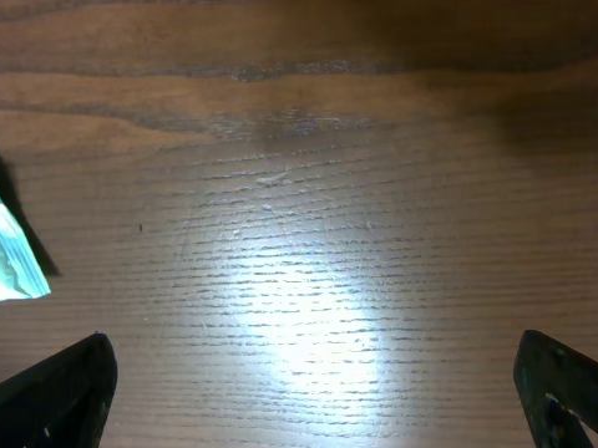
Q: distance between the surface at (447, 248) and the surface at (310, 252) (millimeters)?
~54 mm.

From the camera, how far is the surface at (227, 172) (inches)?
~6.3 in.

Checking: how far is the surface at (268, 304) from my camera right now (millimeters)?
~176 mm.

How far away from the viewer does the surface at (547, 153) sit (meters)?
~0.141 m.

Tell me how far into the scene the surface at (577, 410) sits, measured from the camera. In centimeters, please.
~7.3 cm.

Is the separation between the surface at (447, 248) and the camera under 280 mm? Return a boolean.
True

